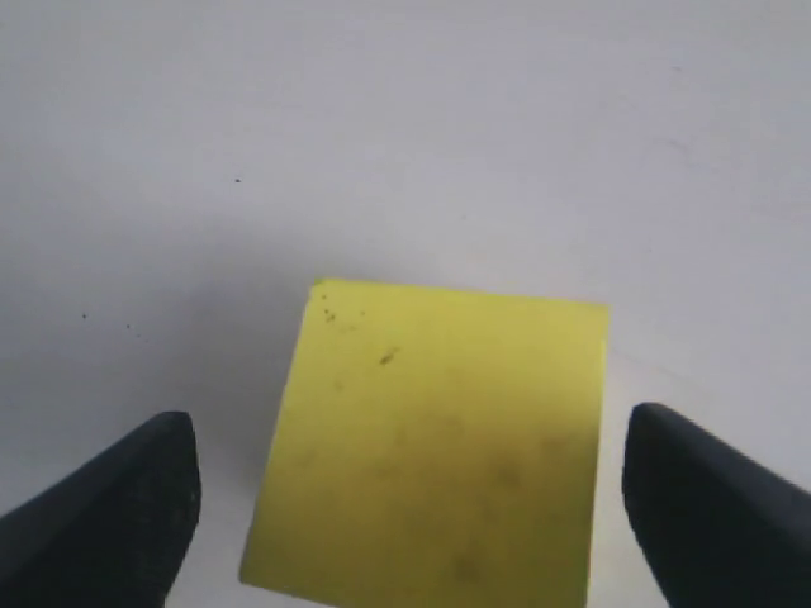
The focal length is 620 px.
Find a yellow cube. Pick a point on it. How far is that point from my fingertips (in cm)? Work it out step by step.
Where the fingertips would meet: pixel (411, 455), depth: about 12.0 cm
Yellow cube: pixel (428, 484), depth: about 11.0 cm
Forward = object depth - fingertip depth = 11.0 - 12.0 = -1.0 cm
Right of the fingertips: about 0.3 cm
Down from the fingertips: about 0.2 cm
Total distance = sqrt(forward^2 + right^2 + down^2) = sqrt((-1.0)^2 + 0.3^2 + 0.2^2) = 1.1 cm
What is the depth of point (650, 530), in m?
0.109
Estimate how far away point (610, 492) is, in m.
0.162
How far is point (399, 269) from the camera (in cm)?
19.9
